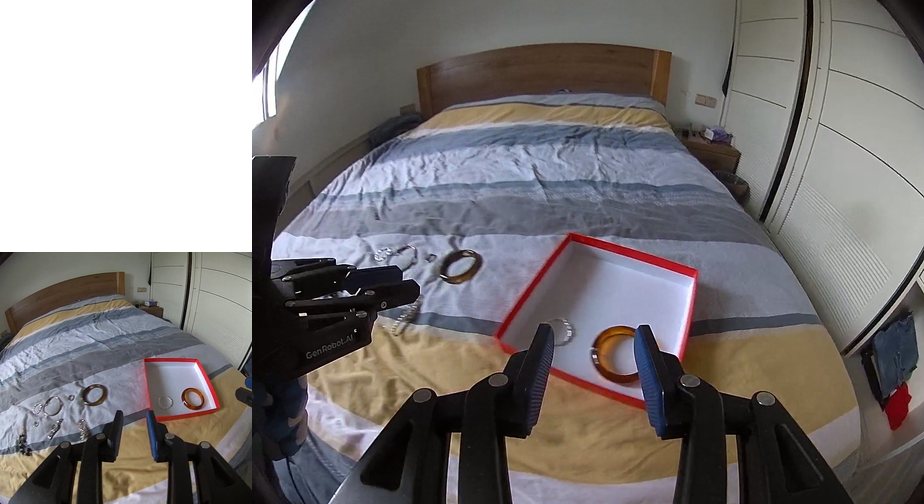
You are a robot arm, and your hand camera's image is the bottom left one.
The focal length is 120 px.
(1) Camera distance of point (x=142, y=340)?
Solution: 564 millimetres
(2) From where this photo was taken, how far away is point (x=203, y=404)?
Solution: 289 millimetres
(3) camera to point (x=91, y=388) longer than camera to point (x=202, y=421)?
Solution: yes
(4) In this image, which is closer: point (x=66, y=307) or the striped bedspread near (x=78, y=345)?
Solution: the striped bedspread near (x=78, y=345)
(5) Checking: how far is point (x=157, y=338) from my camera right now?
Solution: 580 millimetres
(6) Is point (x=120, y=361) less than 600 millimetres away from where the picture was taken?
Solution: yes
